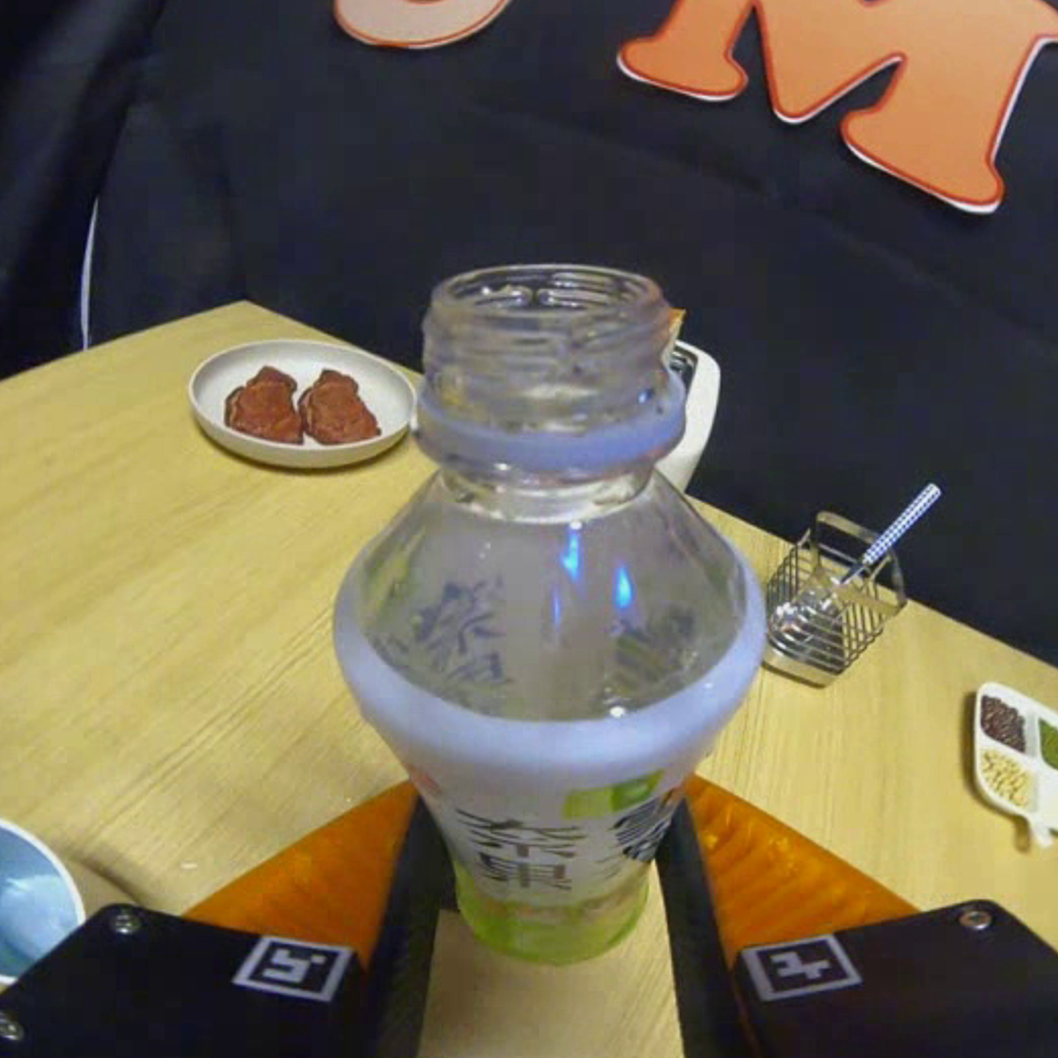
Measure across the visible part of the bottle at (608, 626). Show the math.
Actual size ≈ 5.6 cm
Edges: (364, 549), (756, 673)
Size in pixels = √((756 - 364)² + (673 - 549)²) = 411 px
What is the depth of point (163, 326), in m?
0.662
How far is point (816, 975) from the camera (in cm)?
6.2
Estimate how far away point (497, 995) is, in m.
0.199
